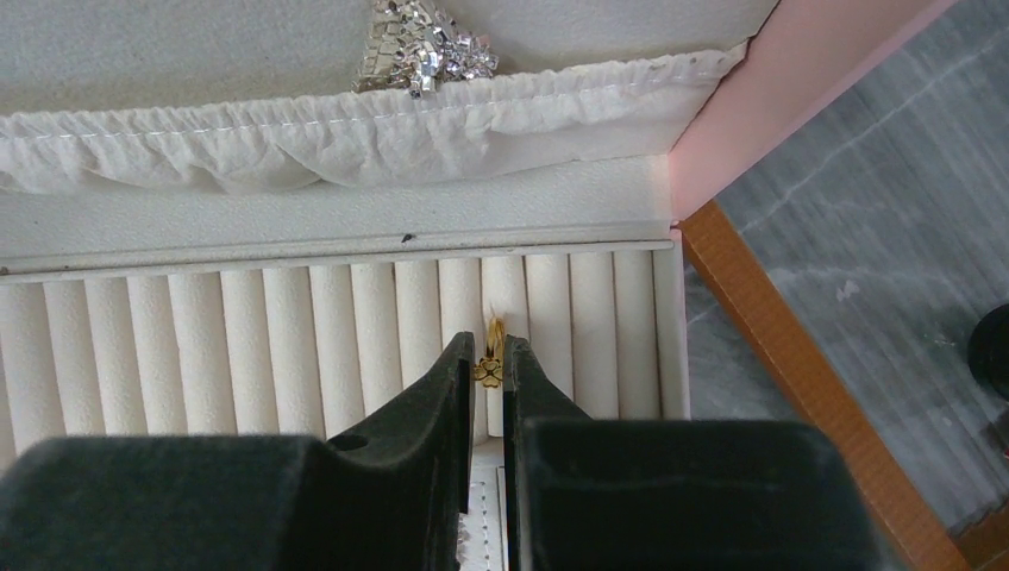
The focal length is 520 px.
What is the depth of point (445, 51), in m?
0.089
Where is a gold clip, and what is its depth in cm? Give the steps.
Pixel: (488, 371)
Edges: (488, 388), (491, 318)
Size in pixels = sqrt((491 - 488)**2 + (388 - 318)**2) = 70 px
True size ~ 2.1 cm
Depth = focal length * true size / size in pixels = 520 * 2.1 / 70 = 15.6 cm
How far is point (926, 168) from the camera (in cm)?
22.1
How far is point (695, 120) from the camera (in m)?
0.122
